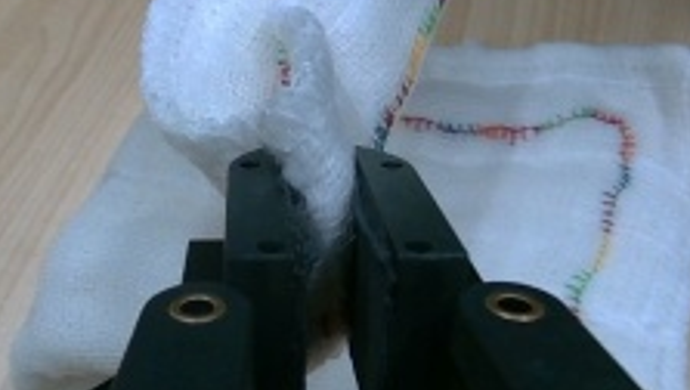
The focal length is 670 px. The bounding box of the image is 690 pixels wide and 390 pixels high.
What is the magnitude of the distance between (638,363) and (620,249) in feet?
0.106

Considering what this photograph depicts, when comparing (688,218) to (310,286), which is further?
(688,218)

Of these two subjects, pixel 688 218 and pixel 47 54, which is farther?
pixel 47 54

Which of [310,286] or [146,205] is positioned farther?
[146,205]

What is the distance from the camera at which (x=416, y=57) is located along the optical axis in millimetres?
133

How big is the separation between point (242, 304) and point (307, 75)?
0.135ft

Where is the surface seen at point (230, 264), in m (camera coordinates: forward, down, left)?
(0.078, 0.008, 0.014)

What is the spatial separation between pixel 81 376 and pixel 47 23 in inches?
5.30

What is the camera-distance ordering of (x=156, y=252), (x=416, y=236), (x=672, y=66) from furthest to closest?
(x=672, y=66) → (x=156, y=252) → (x=416, y=236)

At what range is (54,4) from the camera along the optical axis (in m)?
0.238

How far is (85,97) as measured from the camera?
21.4cm

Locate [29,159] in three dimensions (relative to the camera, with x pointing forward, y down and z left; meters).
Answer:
(0.199, -0.011, 0.098)

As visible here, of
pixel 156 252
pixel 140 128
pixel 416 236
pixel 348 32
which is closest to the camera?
pixel 416 236

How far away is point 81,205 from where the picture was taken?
0.190 m

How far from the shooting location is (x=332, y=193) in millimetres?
102

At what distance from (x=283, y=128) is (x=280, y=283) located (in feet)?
0.095

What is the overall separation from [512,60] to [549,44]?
0.015 meters

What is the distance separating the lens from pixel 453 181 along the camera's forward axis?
201 mm

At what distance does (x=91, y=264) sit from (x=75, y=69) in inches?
3.08

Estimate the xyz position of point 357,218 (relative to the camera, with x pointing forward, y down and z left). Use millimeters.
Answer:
(99, 3, -1)

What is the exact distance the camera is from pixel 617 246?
18.8 centimetres

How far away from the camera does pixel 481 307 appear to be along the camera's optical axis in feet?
0.251

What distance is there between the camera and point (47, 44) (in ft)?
0.744
